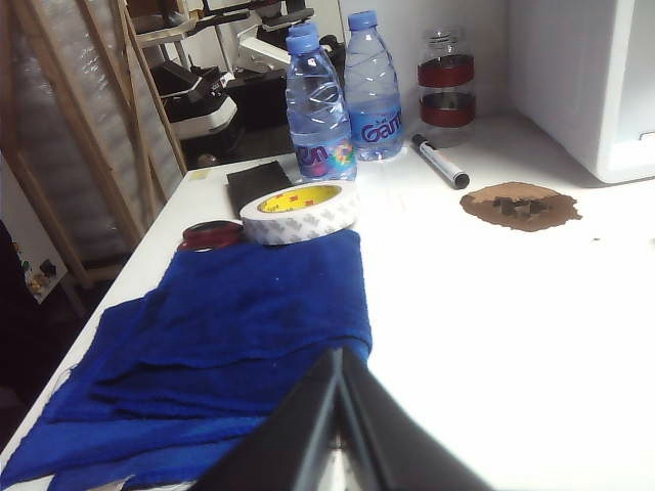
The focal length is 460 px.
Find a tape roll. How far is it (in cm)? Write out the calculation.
Position in the image: (303, 212)
Edge pixels: (243, 227), (357, 199)
Apparent span = sqrt((357 - 243)**2 + (227 - 199)**2) = 117 px
True span ~ 11.3 cm
Depth = focal length * true span / apparent span = 460 * 11.3 / 117 = 44.4 cm
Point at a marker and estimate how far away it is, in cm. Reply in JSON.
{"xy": [457, 178], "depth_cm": 48.7}
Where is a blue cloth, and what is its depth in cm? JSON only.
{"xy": [180, 373], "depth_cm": 32.9}
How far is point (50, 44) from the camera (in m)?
1.118
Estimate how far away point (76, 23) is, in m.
1.273
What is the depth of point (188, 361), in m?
0.331
